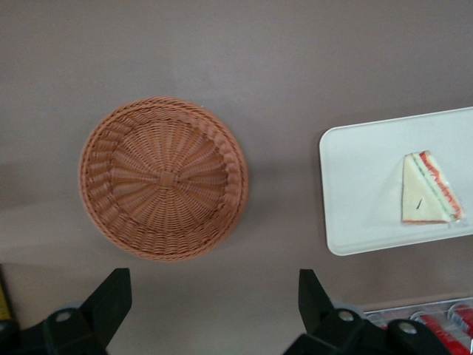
Splitting the image down the middle and listing items per half, on which half's list, left or right, does the reddish-brown woven basket located at (163, 173) not appear?
right

Nudging the tray located at (362, 155) so it sits nearer the image's vertical centre line means moving it which way, right or left?
left

